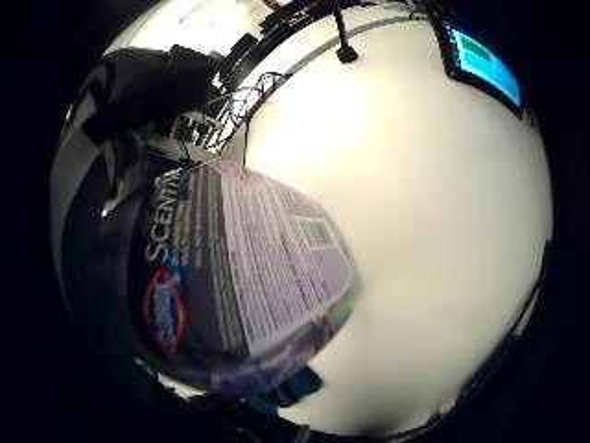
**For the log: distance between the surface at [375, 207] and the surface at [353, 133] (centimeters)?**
8.0 centimeters

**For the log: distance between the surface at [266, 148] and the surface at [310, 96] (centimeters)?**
11.7 centimeters

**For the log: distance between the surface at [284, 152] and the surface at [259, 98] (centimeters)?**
25.6 centimeters

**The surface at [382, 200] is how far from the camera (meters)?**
0.100 meters

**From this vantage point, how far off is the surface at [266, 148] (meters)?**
0.233 meters

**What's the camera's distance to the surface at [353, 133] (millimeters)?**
125 millimeters

